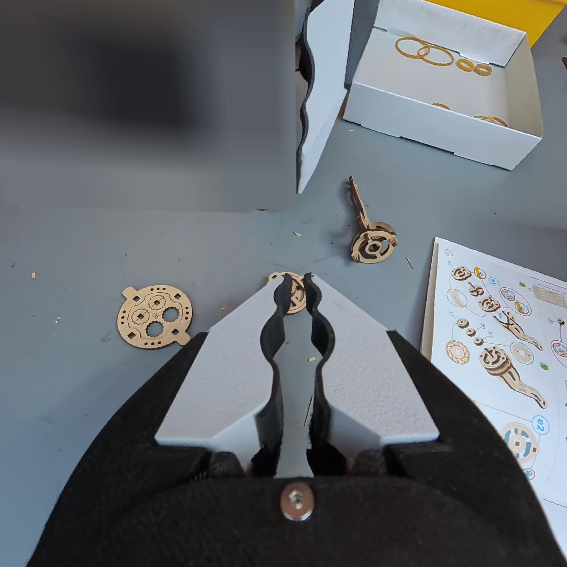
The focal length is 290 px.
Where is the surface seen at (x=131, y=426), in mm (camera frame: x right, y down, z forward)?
(-35, 34, 67)

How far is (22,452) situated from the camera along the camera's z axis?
0.142 meters

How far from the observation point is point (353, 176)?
0.246 meters

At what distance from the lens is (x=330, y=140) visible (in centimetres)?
26.4

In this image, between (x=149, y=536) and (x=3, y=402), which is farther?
(x=3, y=402)

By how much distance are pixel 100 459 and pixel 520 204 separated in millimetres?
329

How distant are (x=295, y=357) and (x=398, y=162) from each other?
0.200 m

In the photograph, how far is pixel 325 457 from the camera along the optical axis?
0.147 meters

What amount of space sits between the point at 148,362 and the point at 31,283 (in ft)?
0.288

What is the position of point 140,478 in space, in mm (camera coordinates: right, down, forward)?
(-28, 39, 57)

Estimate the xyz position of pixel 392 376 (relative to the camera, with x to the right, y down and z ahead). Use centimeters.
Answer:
(3.1, 2.6, 7.5)

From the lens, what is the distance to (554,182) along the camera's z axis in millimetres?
262

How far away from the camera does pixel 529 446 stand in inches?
5.59

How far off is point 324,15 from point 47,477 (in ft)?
0.899

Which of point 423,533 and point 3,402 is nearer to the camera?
point 423,533

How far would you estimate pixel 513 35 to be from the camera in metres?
0.320

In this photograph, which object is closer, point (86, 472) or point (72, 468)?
point (86, 472)

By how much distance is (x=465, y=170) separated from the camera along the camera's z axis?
10.25 inches

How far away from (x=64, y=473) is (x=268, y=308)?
0.435 feet

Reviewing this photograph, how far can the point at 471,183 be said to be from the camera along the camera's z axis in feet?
0.830

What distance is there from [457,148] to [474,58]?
0.179 m
